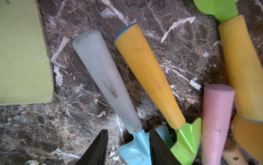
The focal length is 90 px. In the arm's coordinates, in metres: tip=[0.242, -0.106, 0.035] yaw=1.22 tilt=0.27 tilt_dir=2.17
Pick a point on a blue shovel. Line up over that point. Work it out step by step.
Blue shovel: pixel (136, 149)
Going straight down, the gripper lands at: (128, 131)
Gap right in the image ≈ 0.011 m
Gap up in the image ≈ -0.028 m
Image right, in the arm's axes = (cos(yaw), sin(yaw)) = (cos(1.22), sin(1.22)) = (0.344, 0.939)
Image up, in the arm's axes = (-sin(yaw), cos(yaw)) = (-0.939, 0.344)
Move = gap right · image right + gap up · image up = 0.011 · (0.344, 0.939) + (-0.028) · (-0.939, 0.344) = (0.030, 0.001) m
New position = tip + move = (0.242, -0.106) + (0.030, 0.001) = (0.272, -0.105) m
Length of the move = √(0.030² + 0.001²) = 0.030 m
Lined up already (within 0.02 m)? 0.030 ≥ 0.02, so no
